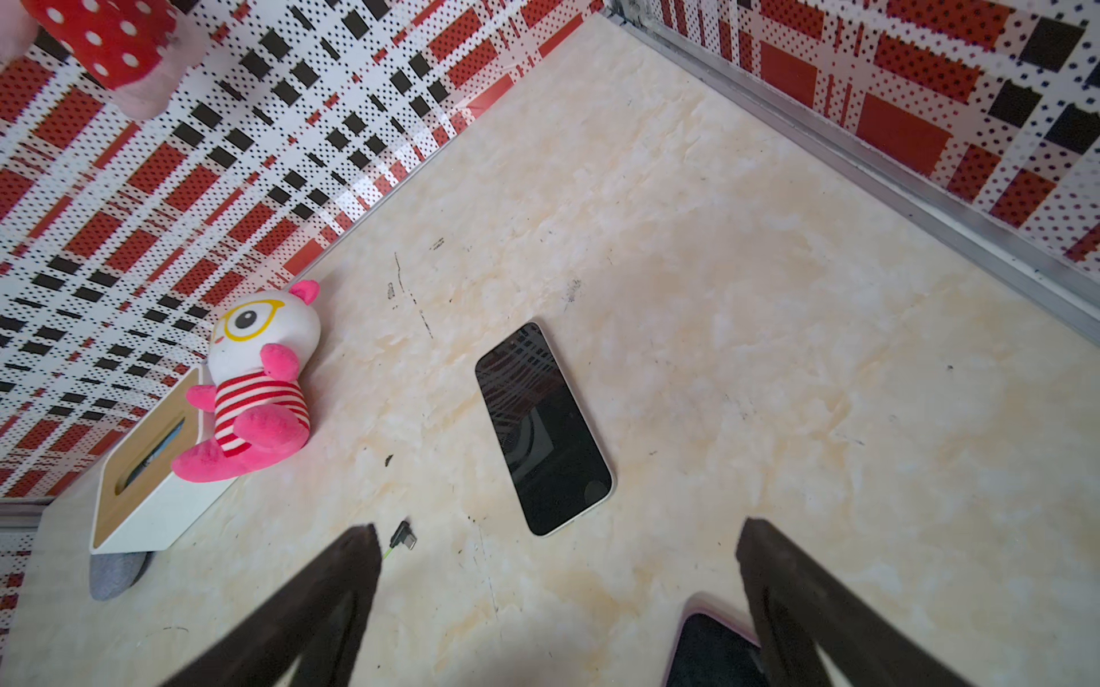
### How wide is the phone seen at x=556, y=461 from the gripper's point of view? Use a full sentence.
The breadth of the phone seen at x=556, y=461 is about 2.8 inches.

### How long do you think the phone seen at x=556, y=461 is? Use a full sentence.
The span of the phone seen at x=556, y=461 along its longest direction is 5.9 inches.

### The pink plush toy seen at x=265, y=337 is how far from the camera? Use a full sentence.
The distance between the lens and the pink plush toy seen at x=265, y=337 is 15.8 inches.

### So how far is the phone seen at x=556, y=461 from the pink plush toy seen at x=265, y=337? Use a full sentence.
distance from the phone seen at x=556, y=461 to the pink plush toy seen at x=265, y=337 is roughly 13.2 inches

